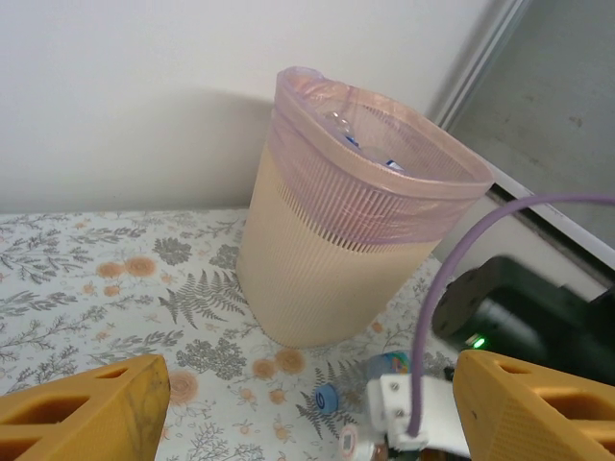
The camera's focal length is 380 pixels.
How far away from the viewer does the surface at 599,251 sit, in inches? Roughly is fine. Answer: 27
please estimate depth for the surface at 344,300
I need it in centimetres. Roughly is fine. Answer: 46
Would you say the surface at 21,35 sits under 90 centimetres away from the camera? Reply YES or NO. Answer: YES.
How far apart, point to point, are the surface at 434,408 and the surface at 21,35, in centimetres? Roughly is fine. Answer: 60
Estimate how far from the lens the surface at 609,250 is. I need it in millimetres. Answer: 683
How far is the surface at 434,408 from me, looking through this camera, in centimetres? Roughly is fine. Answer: 28
